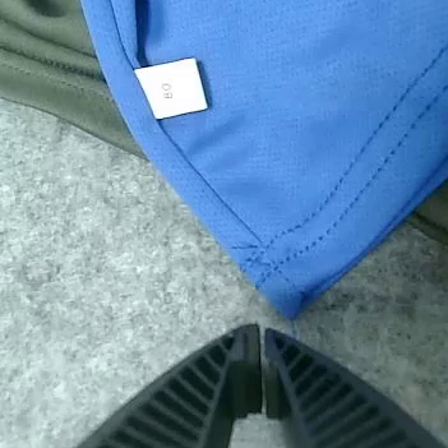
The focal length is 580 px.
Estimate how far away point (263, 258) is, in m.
0.15
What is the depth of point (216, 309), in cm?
17.5
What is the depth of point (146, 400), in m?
0.10
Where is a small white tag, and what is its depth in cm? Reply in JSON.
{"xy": [171, 88], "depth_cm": 14.3}
